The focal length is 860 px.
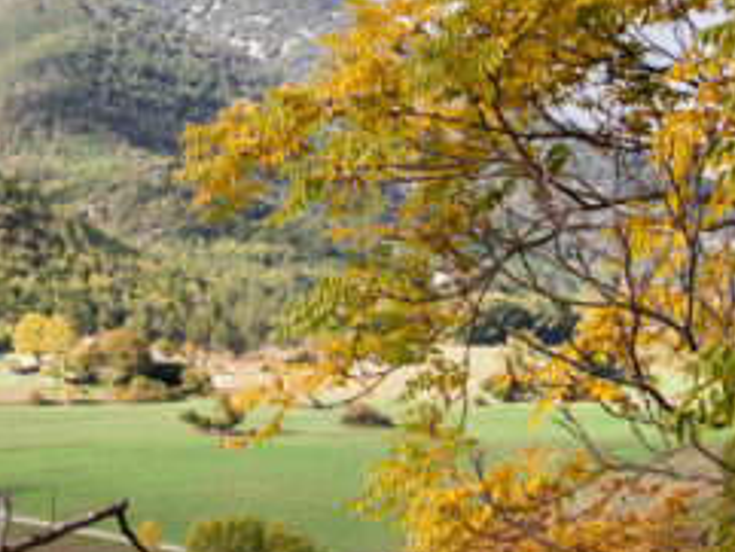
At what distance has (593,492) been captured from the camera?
11.0 m

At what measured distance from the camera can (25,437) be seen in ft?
236

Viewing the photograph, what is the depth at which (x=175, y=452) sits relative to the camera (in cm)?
6960

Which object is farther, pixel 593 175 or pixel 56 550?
pixel 56 550

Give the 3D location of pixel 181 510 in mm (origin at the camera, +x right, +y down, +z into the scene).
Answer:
(-11948, 14563, 54749)

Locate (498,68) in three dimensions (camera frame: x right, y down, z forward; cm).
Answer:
(82, -137, 574)

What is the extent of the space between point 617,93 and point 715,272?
5.76 feet

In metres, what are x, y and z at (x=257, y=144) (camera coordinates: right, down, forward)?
(-0.83, -0.97, 6.25)

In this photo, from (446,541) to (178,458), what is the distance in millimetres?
62978

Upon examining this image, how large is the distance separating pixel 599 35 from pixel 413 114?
5.02 ft

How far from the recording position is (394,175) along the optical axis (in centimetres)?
626

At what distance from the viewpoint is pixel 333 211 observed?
6.77 meters

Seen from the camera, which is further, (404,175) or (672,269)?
(672,269)

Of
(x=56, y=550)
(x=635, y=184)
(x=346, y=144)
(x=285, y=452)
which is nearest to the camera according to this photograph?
(x=346, y=144)

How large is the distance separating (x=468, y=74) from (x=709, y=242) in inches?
184

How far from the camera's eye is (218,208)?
262 inches

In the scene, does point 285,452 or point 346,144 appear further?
point 285,452

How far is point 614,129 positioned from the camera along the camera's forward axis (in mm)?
7029

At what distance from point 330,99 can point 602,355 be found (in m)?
3.82

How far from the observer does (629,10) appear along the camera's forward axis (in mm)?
6439

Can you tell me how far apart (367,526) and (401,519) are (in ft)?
157

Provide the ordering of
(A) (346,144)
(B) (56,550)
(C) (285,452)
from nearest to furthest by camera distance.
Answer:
(A) (346,144), (B) (56,550), (C) (285,452)

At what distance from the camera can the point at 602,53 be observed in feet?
21.7
